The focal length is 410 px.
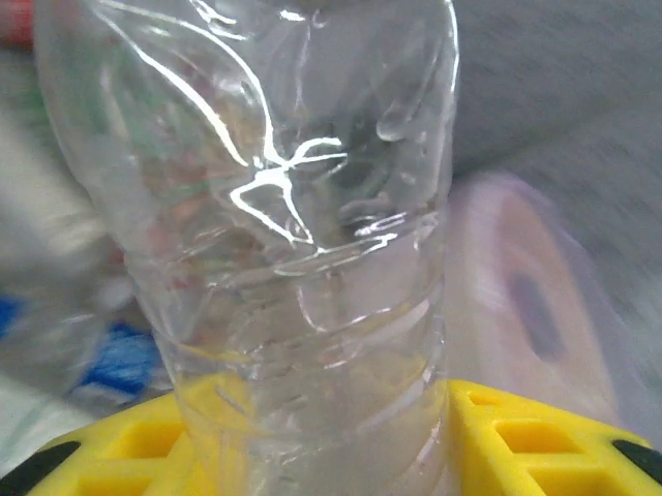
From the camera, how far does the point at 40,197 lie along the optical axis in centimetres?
28.1

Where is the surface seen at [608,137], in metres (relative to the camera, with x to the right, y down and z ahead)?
(0.508, -0.206, 0.748)

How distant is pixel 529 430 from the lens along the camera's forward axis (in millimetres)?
71

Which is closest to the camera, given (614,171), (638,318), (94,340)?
(94,340)

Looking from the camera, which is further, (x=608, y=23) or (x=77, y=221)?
(x=608, y=23)

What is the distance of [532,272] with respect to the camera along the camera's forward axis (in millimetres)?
371

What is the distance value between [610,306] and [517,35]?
1.549ft

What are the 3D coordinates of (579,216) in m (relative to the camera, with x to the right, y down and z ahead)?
(0.456, -0.060, 0.754)

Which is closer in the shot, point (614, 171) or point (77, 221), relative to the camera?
point (77, 221)

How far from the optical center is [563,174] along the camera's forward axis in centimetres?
78.8

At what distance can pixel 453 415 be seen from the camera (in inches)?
3.12

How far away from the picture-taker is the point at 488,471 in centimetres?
6.2

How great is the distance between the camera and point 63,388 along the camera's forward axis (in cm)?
28.1

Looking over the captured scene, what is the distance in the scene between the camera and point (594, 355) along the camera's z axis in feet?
1.250

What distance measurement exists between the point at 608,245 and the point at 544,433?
30.85 inches

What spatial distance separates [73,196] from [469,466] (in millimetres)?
324

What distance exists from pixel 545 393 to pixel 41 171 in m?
0.443

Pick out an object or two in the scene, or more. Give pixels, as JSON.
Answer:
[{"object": "clear crumpled plastic bottle", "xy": [290, 207]}]
